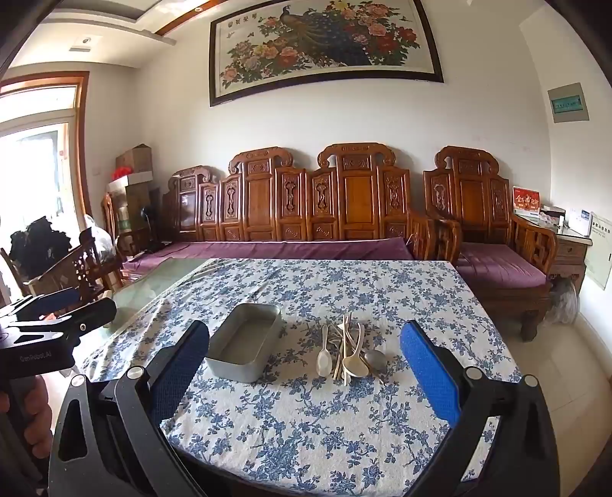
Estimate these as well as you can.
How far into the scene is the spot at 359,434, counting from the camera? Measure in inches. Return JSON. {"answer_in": 11.1}
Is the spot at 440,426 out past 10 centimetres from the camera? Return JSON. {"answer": true}
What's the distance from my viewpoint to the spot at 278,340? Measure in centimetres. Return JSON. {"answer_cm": 52.2}
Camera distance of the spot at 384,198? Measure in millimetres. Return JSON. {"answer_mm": 1430}
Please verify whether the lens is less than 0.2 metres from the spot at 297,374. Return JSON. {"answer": false}
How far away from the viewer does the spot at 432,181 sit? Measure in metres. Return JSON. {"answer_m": 1.330}
